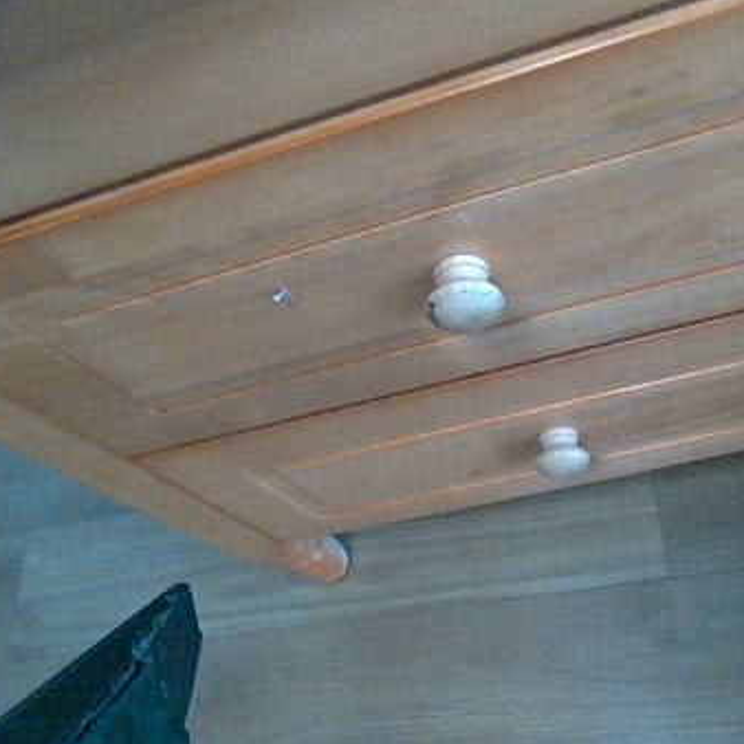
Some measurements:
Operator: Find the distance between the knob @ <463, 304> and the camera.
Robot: ~27.3 cm.
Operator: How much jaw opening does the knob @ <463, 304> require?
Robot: ~2.2 cm.
